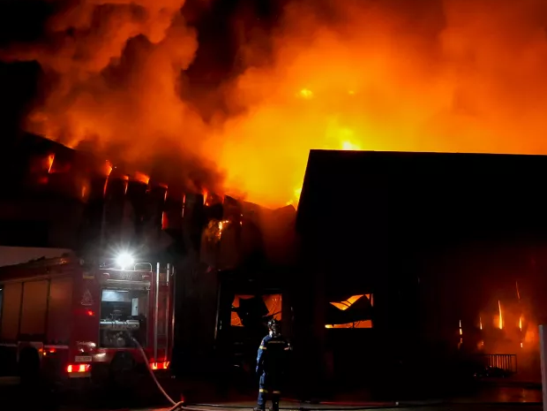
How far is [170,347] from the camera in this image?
430 inches

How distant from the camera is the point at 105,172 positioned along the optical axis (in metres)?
15.0

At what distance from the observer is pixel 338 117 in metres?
20.9

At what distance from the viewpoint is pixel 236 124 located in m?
21.1

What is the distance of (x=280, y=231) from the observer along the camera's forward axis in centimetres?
1597

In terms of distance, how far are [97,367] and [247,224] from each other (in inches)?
264

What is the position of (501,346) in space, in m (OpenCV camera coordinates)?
(5.33, 3.28, 13.58)

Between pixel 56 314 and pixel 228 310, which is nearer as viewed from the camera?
pixel 56 314

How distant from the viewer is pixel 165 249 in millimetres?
14156

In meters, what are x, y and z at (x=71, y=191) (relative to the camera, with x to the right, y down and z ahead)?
(-5.28, -0.37, 14.90)

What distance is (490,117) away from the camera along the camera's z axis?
19.9 m

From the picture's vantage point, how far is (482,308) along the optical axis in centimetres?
1297

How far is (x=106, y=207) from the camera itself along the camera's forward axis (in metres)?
14.9

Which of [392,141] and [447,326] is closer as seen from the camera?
[447,326]

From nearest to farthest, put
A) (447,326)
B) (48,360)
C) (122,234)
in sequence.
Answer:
(48,360), (447,326), (122,234)

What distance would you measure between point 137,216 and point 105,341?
5.55 m

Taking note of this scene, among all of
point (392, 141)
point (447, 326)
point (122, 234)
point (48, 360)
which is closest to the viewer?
point (48, 360)

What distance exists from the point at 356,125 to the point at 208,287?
385 inches

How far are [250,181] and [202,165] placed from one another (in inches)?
72.9

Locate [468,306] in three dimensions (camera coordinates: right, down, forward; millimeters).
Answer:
(4274, 2211, 12758)

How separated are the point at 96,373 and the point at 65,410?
105 cm

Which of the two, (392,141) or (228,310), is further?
(392,141)

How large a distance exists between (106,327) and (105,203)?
5.34m
